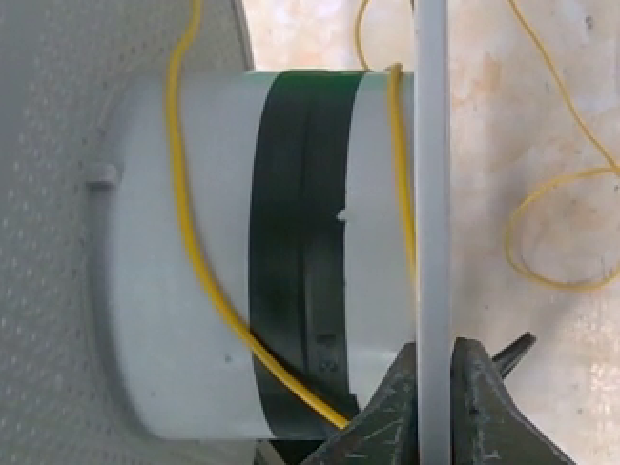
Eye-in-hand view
Prompt: What depth does the camera see the surface at (33, 294) at?
Response: 147 millimeters

Prompt: how far apart the surface at (519, 18) and the surface at (575, 399)
Response: 197 millimeters

Prompt: Tell me how far into the scene the surface at (100, 326) sits, measured from the camera.
Response: 165 millimeters

Prompt: Tell me the distance from the viewpoint to the surface at (592, 141).
Response: 392 millimeters

Prompt: what depth is the surface at (23, 384) at
Response: 144 millimeters

